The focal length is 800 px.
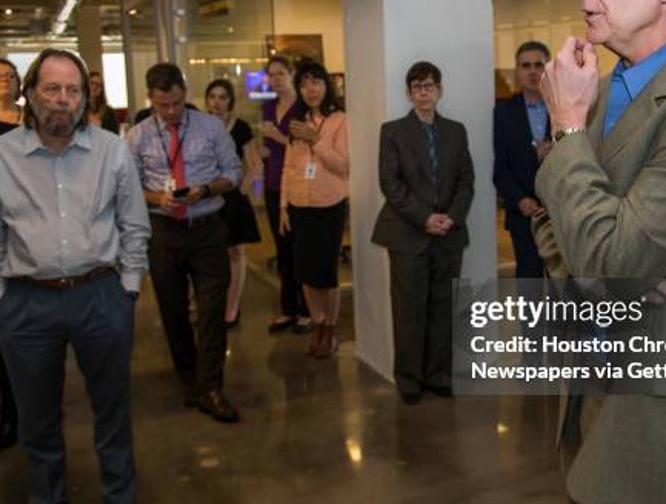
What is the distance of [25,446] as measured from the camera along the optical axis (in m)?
2.99

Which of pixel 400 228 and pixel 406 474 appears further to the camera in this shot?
pixel 400 228

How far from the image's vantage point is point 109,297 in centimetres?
288

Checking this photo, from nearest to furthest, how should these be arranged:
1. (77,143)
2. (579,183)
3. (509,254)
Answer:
(579,183), (77,143), (509,254)

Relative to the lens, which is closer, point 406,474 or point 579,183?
point 579,183

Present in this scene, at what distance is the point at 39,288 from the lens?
2.79m

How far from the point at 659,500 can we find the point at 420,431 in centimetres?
257

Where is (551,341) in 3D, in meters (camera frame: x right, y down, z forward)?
(0.41, 0.17, 1.48)

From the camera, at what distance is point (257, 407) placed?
4204mm

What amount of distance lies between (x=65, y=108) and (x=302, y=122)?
7.36ft

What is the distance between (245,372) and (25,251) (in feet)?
7.20

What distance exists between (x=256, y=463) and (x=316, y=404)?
679 mm

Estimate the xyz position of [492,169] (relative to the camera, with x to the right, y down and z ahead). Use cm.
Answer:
(88, -45, 438)

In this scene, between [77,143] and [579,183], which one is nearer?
[579,183]

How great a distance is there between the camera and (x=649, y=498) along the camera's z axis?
126cm

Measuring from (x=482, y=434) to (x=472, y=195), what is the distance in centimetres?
119

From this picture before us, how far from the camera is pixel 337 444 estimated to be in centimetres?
371

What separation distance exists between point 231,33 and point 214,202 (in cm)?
407

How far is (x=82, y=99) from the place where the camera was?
2815 mm

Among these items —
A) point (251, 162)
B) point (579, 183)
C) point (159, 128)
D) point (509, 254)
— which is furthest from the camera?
point (509, 254)

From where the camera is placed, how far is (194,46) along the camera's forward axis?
8977 mm

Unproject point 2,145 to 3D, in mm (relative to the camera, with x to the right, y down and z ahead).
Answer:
(-1125, -365, 2778)

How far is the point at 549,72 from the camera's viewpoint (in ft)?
4.26
